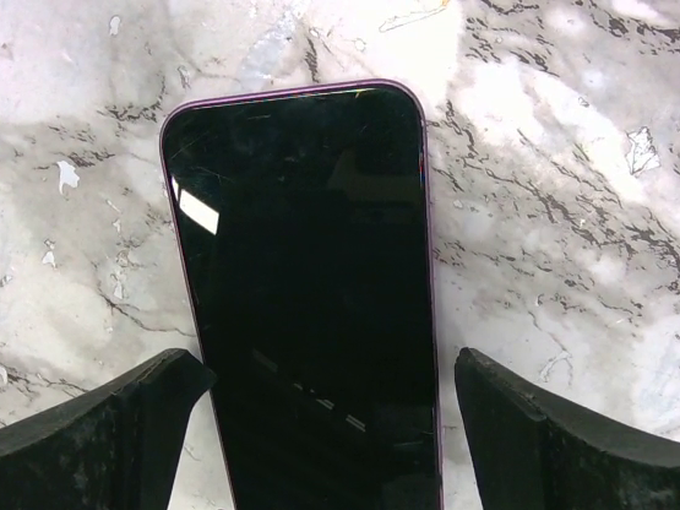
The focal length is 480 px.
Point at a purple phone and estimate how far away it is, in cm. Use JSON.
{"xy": [297, 186], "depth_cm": 12.7}
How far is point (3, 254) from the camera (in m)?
0.150
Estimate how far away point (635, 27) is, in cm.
11.7
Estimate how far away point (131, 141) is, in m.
0.135
